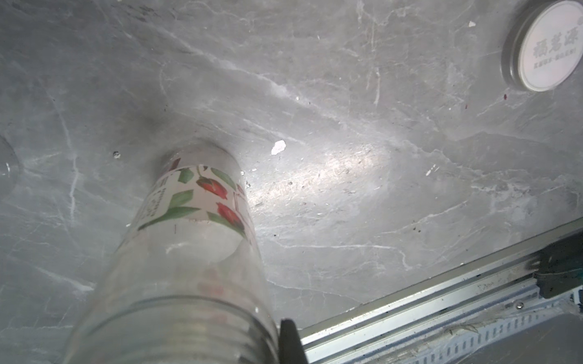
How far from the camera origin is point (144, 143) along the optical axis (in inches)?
7.56

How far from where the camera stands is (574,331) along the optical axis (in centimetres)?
41.5

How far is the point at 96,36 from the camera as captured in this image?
0.537ft

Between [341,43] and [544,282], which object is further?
[544,282]

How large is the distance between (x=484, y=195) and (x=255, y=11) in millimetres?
273

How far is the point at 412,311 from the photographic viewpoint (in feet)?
1.060

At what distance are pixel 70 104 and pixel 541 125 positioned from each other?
39.9cm

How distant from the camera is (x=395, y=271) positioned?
0.297m

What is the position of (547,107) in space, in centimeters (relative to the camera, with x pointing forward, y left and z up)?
(26.9, -24.0, 6.6)

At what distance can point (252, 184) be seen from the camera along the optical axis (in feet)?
0.732

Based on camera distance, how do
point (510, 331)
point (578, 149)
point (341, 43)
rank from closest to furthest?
point (341, 43), point (578, 149), point (510, 331)

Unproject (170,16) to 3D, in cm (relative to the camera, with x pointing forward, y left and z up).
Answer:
(17.0, 7.8, 9.9)

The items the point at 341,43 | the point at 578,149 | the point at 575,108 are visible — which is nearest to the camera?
the point at 341,43

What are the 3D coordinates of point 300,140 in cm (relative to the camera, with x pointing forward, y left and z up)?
(22.0, -0.6, 3.1)

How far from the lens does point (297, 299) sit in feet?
0.909

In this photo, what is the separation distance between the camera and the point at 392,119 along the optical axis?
0.234m

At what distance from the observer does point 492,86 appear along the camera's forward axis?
0.247 meters

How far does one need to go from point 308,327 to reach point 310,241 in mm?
101

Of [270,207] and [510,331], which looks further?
[510,331]

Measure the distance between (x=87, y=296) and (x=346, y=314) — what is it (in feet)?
0.807

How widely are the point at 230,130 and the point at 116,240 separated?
0.123 m

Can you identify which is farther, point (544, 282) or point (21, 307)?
point (544, 282)

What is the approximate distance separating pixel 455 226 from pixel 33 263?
1.253ft
